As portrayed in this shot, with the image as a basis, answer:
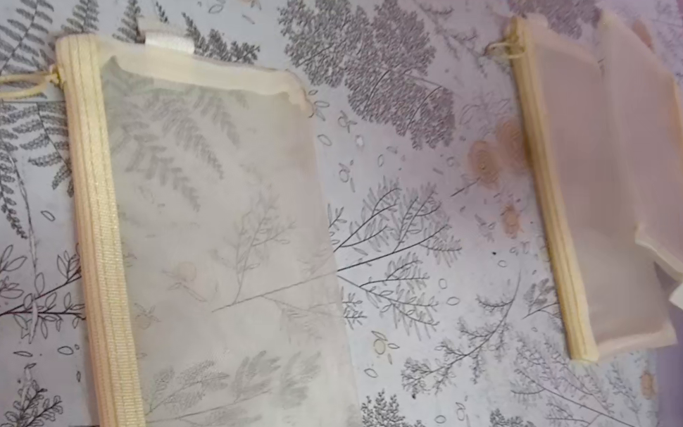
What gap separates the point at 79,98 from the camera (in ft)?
0.55

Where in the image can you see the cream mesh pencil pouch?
[212,342]

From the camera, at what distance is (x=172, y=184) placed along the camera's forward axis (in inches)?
7.55

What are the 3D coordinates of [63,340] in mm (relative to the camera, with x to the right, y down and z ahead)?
(-97, 41, 144)

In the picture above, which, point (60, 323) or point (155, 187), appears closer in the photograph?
point (60, 323)

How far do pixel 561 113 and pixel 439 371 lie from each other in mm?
222

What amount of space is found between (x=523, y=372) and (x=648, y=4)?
1.420ft

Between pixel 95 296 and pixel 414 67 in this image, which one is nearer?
pixel 95 296

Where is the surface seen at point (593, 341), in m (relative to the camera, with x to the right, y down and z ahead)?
(0.155, 0.081, 0.349)

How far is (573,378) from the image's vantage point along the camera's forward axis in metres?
0.34

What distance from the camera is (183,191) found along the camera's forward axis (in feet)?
0.64

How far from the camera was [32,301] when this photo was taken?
14.1 centimetres

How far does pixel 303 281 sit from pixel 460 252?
11.9 cm

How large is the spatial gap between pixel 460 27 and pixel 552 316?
18.8 centimetres

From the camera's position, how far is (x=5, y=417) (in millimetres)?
125

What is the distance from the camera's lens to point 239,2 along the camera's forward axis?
9.74 inches

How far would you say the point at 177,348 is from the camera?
0.562ft

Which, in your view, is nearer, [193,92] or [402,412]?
[193,92]
